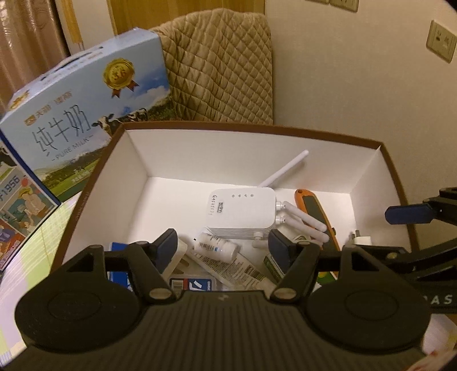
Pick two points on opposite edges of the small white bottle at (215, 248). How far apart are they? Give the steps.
Actual size ≈ 2.7 cm
Edges: (213, 259), (219, 237)
Size in pixels = sqrt((219 - 213)^2 + (259 - 237)^2) = 23 px
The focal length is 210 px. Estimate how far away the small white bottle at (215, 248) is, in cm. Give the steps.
Distance = focal length * actual size / size in pixels = 210 * 2.7 / 23 = 24.7 cm
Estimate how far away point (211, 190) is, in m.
0.32
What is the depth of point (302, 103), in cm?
72.4
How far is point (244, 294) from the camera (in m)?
0.06
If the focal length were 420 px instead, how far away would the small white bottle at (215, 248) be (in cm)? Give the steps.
Distance = focal length * actual size / size in pixels = 420 * 2.7 / 23 = 49.3 cm
